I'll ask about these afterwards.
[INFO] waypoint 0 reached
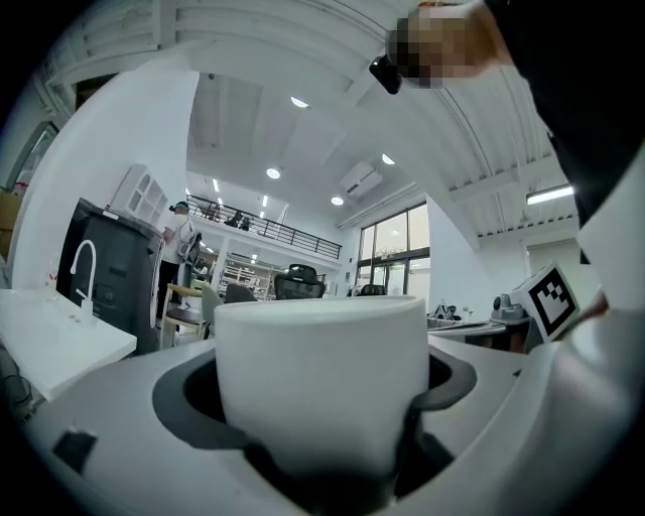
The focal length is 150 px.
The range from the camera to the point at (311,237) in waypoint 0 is 6.8 metres.
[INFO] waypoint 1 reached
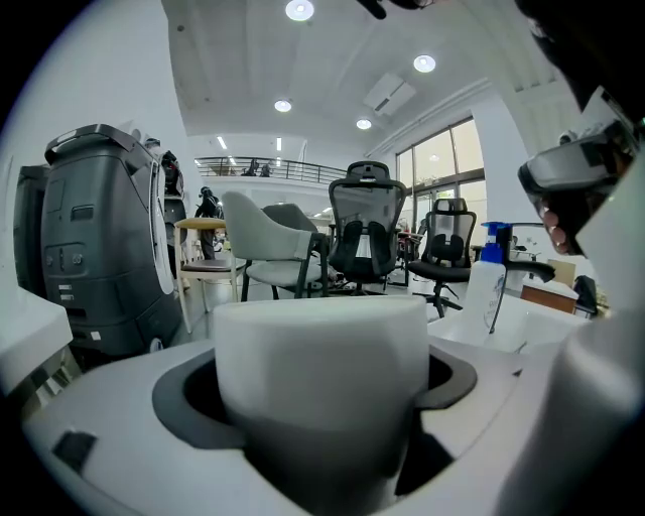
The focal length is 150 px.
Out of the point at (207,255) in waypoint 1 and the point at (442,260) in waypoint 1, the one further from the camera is the point at (207,255) in waypoint 1.
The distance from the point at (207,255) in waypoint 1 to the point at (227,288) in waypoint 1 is 1.4 metres.
